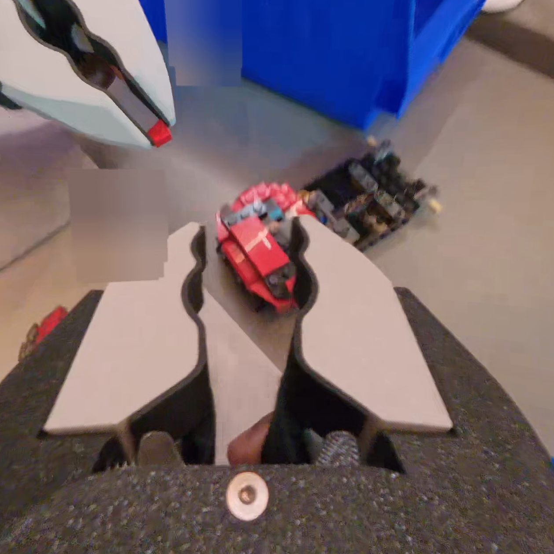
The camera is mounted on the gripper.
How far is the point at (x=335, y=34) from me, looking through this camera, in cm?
18.2 centimeters
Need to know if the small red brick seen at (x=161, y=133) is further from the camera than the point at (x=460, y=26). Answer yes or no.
no
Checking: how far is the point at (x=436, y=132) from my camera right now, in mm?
248 millimeters
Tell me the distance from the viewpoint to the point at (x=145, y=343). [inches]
3.0 inches
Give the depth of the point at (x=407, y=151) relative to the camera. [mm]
241 millimeters
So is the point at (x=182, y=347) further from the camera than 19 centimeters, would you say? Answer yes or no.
no
